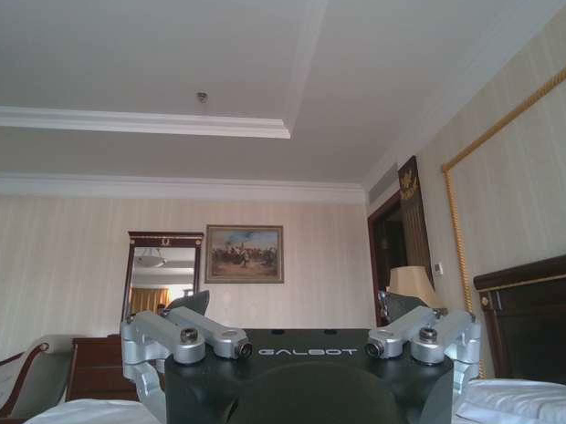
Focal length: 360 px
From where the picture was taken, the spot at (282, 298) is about 139.2 in away.
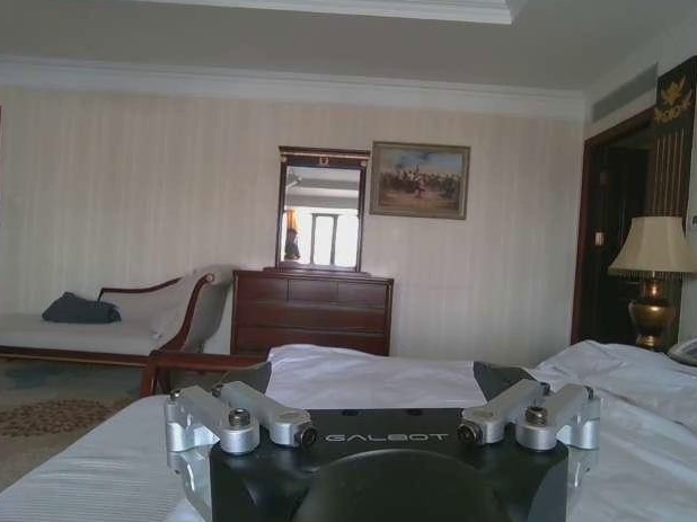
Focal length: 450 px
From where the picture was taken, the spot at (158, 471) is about 41.3 in away.
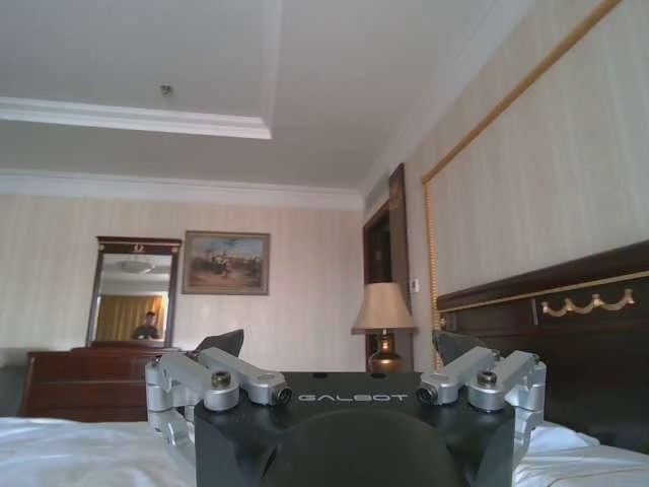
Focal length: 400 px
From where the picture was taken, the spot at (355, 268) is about 154.0 in away.
